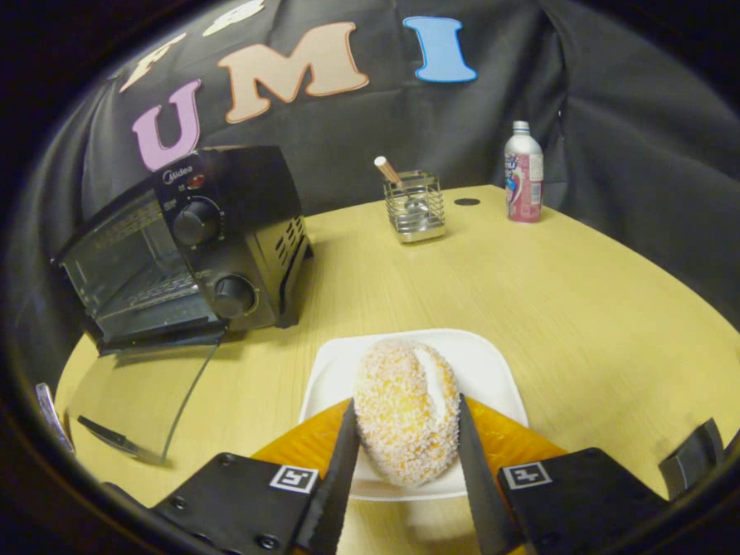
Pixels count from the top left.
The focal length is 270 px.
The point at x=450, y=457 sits 9.8 cm from the camera.
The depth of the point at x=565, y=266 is 26.9 cm.
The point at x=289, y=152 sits 59.8 cm from the camera.
